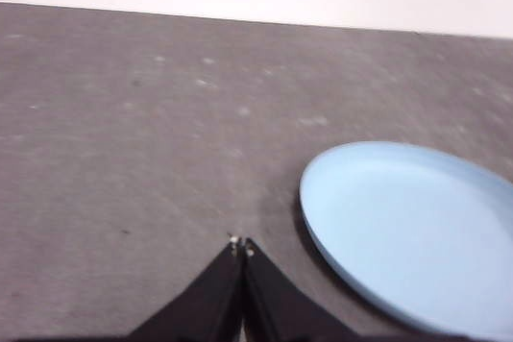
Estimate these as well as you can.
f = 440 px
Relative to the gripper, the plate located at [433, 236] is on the right.
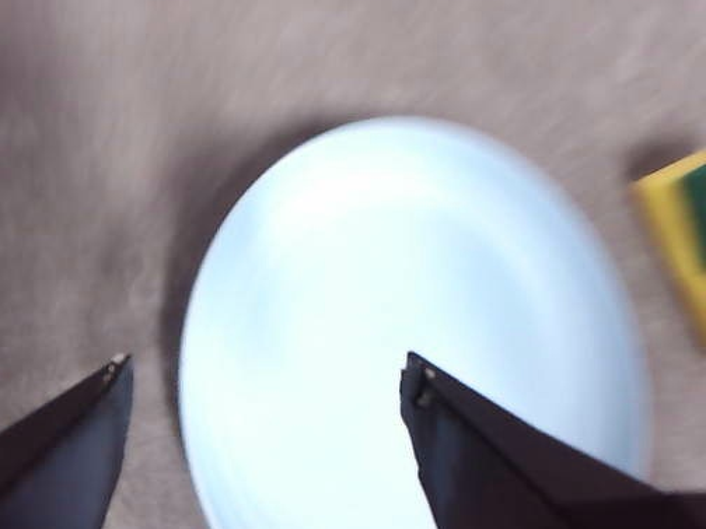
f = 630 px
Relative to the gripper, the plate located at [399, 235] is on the right.
